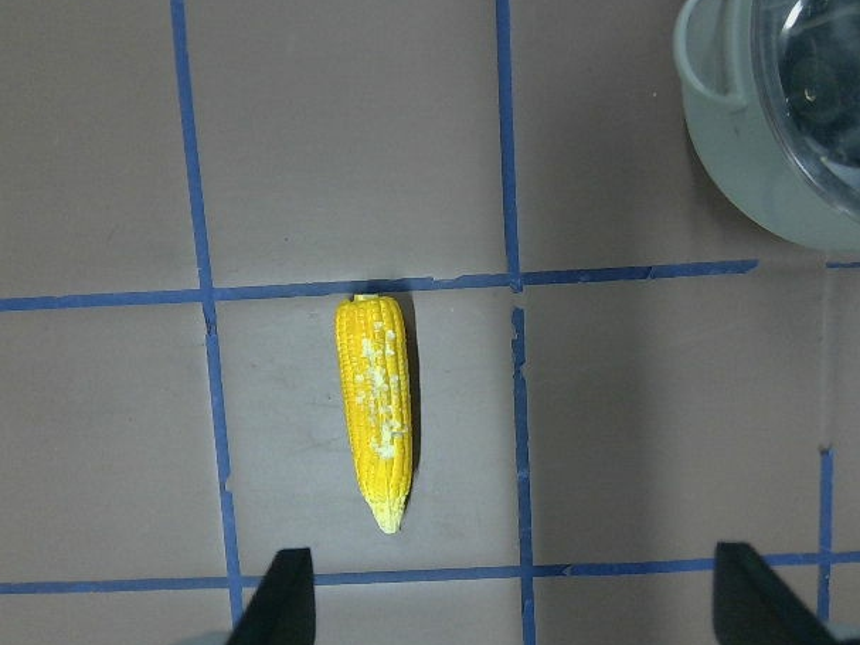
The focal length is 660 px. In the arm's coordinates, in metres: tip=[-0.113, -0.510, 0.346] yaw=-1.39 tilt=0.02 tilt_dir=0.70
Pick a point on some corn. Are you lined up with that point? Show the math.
Corn: at (370, 331)
Spot straight below the gripper: (482, 357)
Gap right in the picture ≈ -0.078 m
Gap up in the picture ≈ 0.028 m
Picture right, in the arm's axes = (cos(yaw), sin(yaw)) = (cos(-1.39), sin(-1.39)) = (0.180, -0.984)
Picture up, in the arm's axes = (-sin(yaw), cos(yaw)) = (0.984, 0.180)
Move = gap right × picture right + gap up × picture up = -0.078 × (0.180, -0.984) + 0.028 × (0.984, 0.180) = (0.014, 0.082) m
Goal = tip + move = (-0.113, -0.510) + (0.014, 0.082) = (-0.099, -0.428) m
Distance to move = √(0.014² + 0.082²) = 0.083 m
Lined up (within 0.02 m)? 0.083 ≥ 0.02, so no
